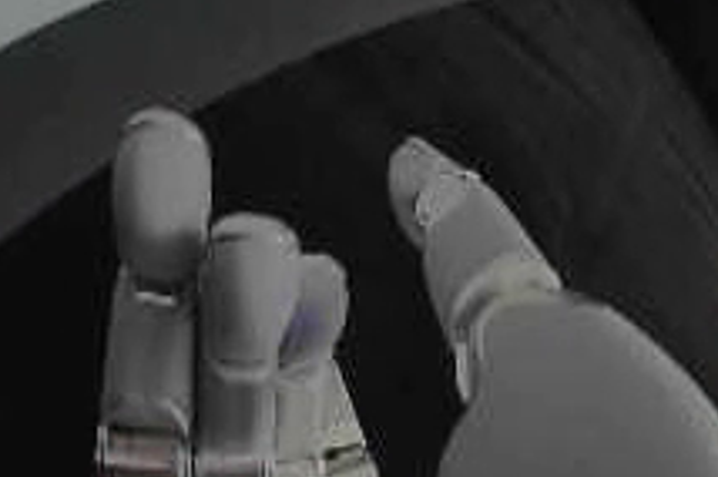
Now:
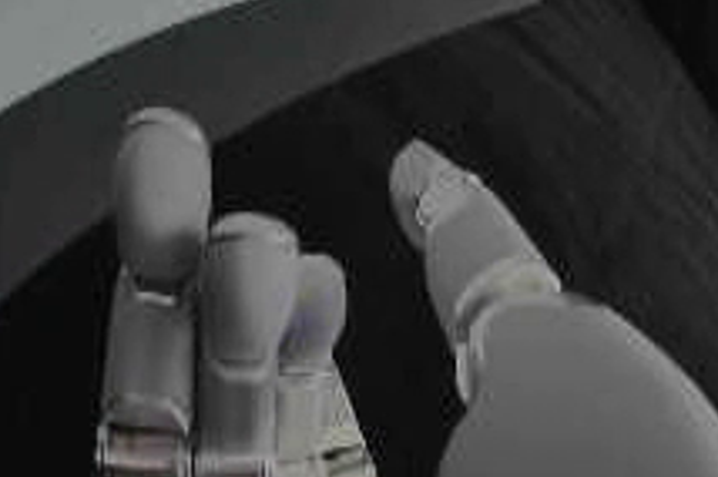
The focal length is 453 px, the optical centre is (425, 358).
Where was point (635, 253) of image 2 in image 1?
[618, 241]
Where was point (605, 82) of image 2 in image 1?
[590, 69]
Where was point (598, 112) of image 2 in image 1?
[582, 99]
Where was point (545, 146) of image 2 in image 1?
[527, 132]
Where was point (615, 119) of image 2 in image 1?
[599, 106]
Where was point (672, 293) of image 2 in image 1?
[655, 282]
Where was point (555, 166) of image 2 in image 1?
[537, 152]
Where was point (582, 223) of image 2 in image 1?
[564, 210]
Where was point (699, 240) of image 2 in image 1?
[683, 229]
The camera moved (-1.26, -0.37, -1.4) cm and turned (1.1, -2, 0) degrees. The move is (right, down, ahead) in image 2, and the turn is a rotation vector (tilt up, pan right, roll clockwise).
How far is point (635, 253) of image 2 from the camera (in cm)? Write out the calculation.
Same point in image 1: (618, 241)
Lens distortion: too large to triangulate
Depth ≈ 131.8 cm
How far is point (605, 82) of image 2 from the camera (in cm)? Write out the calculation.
Same point in image 1: (590, 69)
Lens distortion: too large to triangulate
Depth ≈ 158.1 cm
